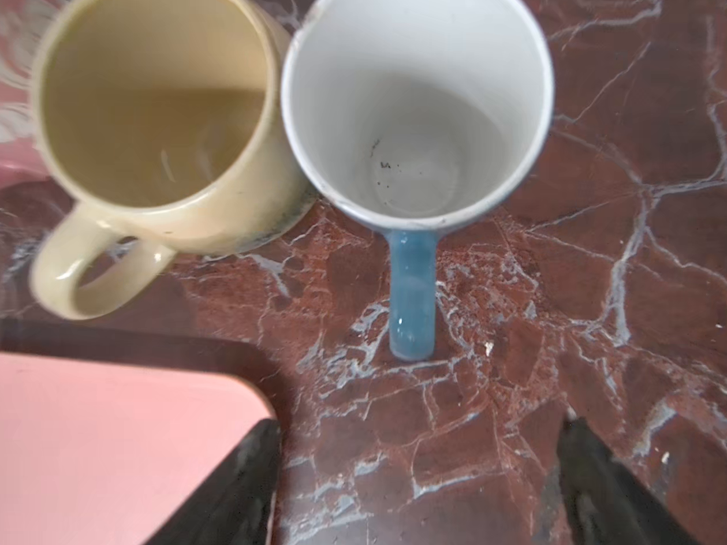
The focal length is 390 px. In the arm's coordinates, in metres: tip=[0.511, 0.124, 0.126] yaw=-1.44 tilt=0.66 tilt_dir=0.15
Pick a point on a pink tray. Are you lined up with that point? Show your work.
Pink tray: pixel (38, 456)
Where the gripper would land if lowered straight down: (412, 362)
Error right in the picture: about -0.187 m
Error up in the picture: about -0.041 m
Picture right, in the arm's axes = (cos(yaw), sin(yaw)) = (cos(-1.44), sin(-1.44)) = (0.130, -0.991)
Picture up, in the arm's axes = (-sin(yaw), cos(yaw)) = (0.991, 0.130)
Move = error right * picture right + error up * picture up = -0.187 * (0.130, -0.991) + (-0.041) * (0.991, 0.130) = (-0.065, 0.180) m
New position = tip + move = (0.511, 0.124) + (-0.065, 0.180) = (0.446, 0.304) m
Length of the move = sqrt((-0.065)^2 + 0.180^2) = 0.191 m
Lined up (within 0.02 m)? 0.191 >= 0.02, so no
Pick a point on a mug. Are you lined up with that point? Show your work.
Mug: pixel (419, 69)
Where the gripper would land if lowered straight down: (412, 362)
Error right in the picture: about 0.003 m
Error up in the picture: about 0.118 m
Picture right, in the arm's axes = (cos(yaw), sin(yaw)) = (cos(-1.44), sin(-1.44)) = (0.130, -0.991)
Picture up, in the arm's axes = (-sin(yaw), cos(yaw)) = (0.991, 0.130)
Move = error right * picture right + error up * picture up = 0.003 * (0.130, -0.991) + 0.118 * (0.991, 0.130) = (0.117, 0.012) m
New position = tip + move = (0.511, 0.124) + (0.117, 0.012) = (0.628, 0.136) m
Length of the move = sqrt(0.117^2 + 0.012^2) = 0.118 m
Lined up (within 0.02 m)? 0.118 >= 0.02, so no
